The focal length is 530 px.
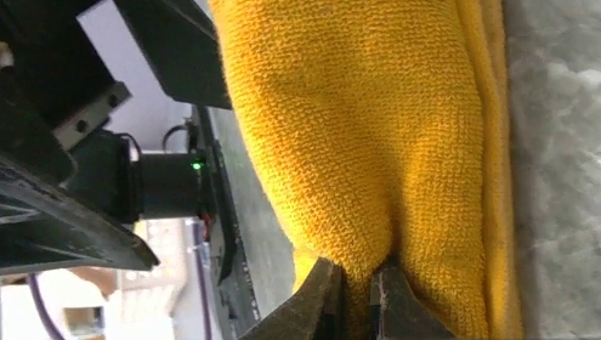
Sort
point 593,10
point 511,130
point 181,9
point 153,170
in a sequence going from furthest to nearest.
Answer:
point 153,170 → point 181,9 → point 511,130 → point 593,10

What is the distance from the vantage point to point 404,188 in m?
0.127

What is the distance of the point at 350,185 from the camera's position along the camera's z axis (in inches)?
4.90

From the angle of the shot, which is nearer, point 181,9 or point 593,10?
point 593,10

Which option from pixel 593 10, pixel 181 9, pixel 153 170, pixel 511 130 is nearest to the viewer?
pixel 593 10

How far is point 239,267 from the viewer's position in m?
0.447

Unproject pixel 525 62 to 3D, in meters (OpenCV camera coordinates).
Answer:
(0.059, -0.029, 0.133)

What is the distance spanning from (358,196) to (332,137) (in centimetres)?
1.5

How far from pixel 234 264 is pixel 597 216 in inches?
14.74

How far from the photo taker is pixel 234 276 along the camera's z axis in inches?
18.05

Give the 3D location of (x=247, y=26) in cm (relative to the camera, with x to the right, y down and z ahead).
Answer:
(-1.1, -3.2, 12.4)

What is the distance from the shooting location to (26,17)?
0.224 metres

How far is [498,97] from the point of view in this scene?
0.131 m

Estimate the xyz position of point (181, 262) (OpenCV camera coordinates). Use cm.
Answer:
(-15.9, 12.8, 75.1)

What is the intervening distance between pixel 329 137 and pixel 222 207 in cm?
36.6

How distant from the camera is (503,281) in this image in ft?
0.413

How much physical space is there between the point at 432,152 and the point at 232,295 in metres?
0.369

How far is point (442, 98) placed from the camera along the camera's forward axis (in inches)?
4.78

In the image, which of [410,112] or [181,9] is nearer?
[410,112]

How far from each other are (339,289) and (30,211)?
0.405 feet

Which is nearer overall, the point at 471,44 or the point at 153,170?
the point at 471,44

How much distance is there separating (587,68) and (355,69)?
54 millimetres

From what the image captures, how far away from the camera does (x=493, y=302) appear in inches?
4.98
